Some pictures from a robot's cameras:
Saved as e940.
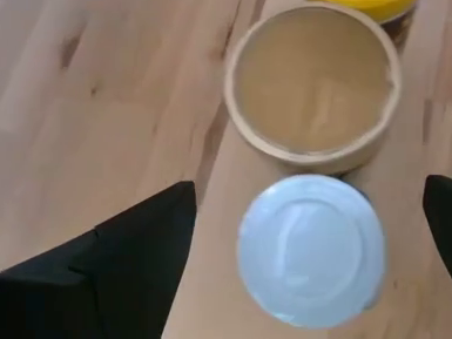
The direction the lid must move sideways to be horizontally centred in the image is left.
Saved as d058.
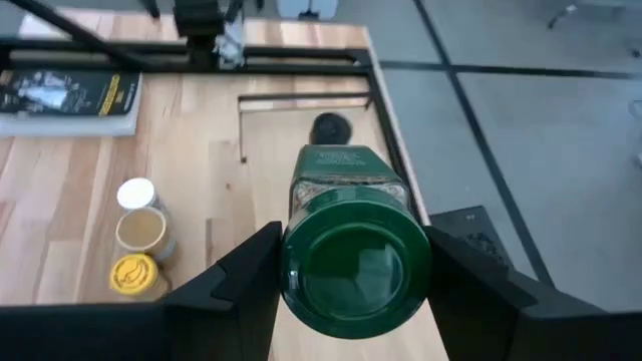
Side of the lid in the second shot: left.
